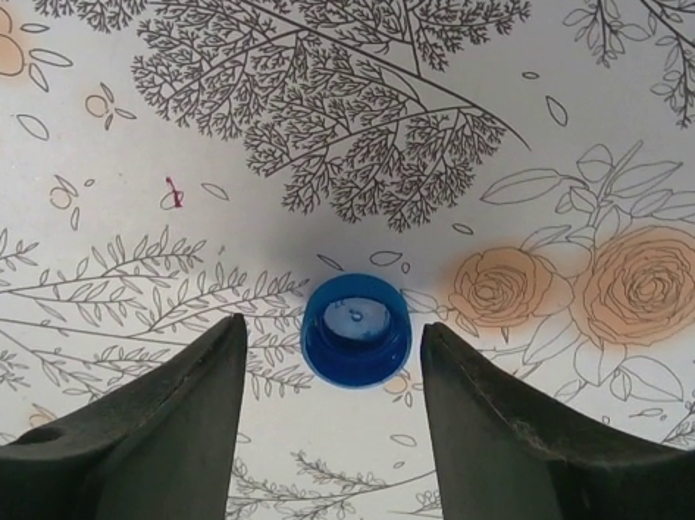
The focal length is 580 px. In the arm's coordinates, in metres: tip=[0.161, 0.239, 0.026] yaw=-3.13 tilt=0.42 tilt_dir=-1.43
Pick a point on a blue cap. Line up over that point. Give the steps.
Blue cap: pixel (356, 331)
Where the gripper would land: (336, 302)
Gap right in the image ≈ 0.006 m
Gap up in the image ≈ -0.010 m
Image right, in the arm's axes = (cos(yaw), sin(yaw)) = (cos(-3.13), sin(-3.13)) = (-1.000, -0.012)
Image up, in the arm's axes = (-sin(yaw), cos(yaw)) = (0.012, -1.000)
Move = gap right * image right + gap up * image up = 0.006 * (-1.000, -0.012) + (-0.010) * (0.012, -1.000) = (-0.006, 0.010) m
Target = tip + move = (0.161, 0.239) + (-0.006, 0.010) = (0.155, 0.249) m
Length of the move = sqrt((-0.006)^2 + 0.010^2) = 0.012 m
Lined up already (within 0.02 m)? 0.012 < 0.02, so yes
